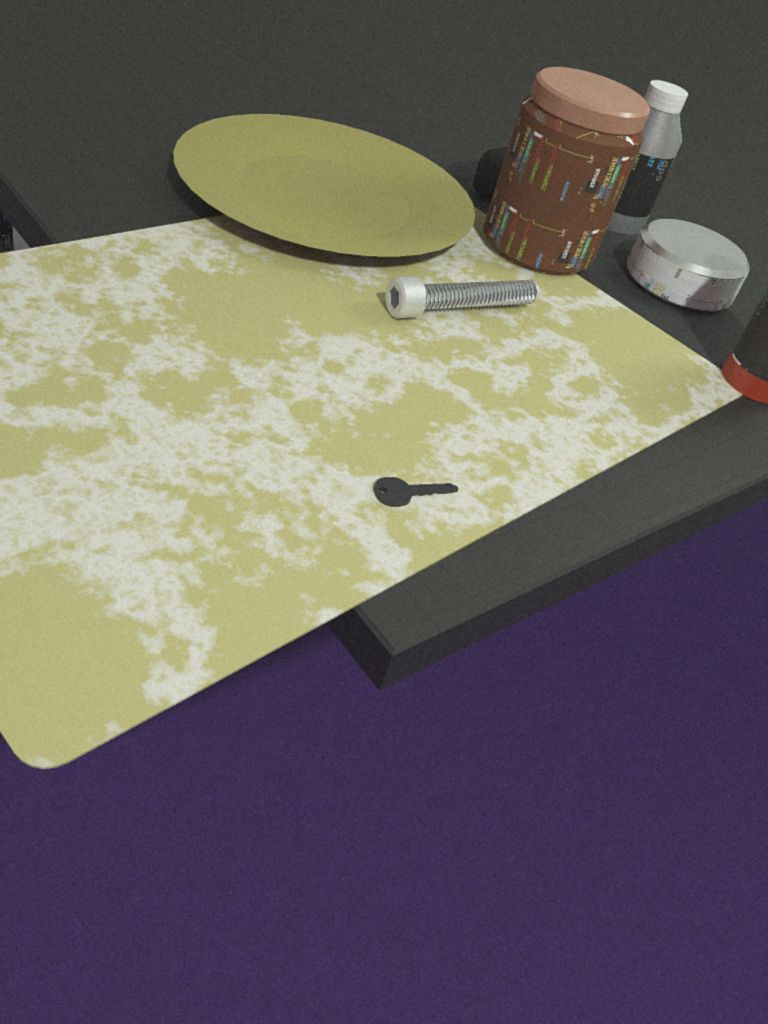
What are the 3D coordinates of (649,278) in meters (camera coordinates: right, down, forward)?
(0.195, -0.172, 0.667)

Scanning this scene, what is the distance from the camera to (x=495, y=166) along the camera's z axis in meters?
0.716

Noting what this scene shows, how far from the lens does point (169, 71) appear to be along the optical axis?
0.785 meters

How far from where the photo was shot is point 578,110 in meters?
0.582

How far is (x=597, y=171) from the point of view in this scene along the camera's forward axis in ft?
1.978

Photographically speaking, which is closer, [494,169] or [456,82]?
[494,169]

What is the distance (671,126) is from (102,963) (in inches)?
42.77

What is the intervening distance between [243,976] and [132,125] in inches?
38.12

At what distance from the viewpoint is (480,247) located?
2.188 feet

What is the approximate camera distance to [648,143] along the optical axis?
0.700 meters

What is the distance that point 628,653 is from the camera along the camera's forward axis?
1665mm

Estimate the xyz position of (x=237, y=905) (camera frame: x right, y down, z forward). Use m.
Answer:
(-0.191, 0.512, 1.181)

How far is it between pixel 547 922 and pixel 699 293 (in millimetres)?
944

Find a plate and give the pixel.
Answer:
[324,185]

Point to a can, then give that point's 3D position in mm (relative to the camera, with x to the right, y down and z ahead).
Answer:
[687,265], at (216, -176, 647)

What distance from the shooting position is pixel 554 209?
62.1 cm

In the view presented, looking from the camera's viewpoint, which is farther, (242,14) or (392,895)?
(392,895)

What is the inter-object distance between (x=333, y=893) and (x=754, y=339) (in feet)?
3.100

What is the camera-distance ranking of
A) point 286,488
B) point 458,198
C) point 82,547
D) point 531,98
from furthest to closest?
1. point 458,198
2. point 531,98
3. point 286,488
4. point 82,547
